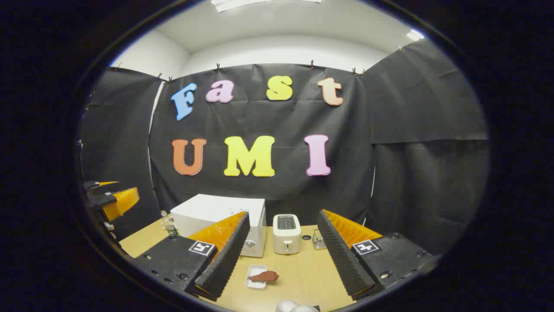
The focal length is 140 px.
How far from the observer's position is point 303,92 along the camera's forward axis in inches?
36.36

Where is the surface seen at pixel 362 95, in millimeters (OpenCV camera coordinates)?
(679, -585, 863)

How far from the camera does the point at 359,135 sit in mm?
878

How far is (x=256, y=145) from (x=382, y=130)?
2.960ft

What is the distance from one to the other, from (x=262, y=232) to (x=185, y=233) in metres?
0.374

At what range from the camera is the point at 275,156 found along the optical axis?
92.4cm

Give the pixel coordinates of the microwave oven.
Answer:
(220, 216)

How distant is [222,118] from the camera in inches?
35.76

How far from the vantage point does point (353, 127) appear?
0.885 meters

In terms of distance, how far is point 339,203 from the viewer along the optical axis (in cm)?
88.7

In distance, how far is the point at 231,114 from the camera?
0.913 m

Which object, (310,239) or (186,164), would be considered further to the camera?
(186,164)

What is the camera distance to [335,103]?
90.4cm

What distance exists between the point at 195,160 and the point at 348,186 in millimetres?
1149

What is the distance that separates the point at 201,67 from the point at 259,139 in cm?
99.5

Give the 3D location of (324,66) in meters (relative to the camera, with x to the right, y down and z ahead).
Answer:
(0.405, -0.940, 0.909)

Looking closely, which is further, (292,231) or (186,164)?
(186,164)

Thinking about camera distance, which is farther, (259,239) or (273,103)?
(273,103)
